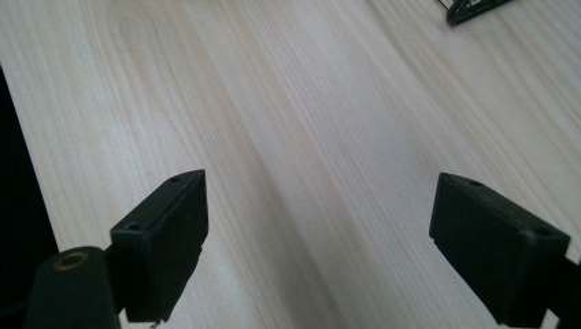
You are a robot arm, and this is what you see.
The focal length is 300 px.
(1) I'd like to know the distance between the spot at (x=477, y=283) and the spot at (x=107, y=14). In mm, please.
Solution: about 221mm
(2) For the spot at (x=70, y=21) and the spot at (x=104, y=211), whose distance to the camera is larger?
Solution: the spot at (x=70, y=21)
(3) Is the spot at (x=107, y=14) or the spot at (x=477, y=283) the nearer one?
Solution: the spot at (x=477, y=283)
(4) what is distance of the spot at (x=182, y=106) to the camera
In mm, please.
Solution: about 162mm
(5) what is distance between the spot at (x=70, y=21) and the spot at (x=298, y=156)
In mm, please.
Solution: about 158mm
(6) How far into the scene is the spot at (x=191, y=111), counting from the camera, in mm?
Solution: about 161mm
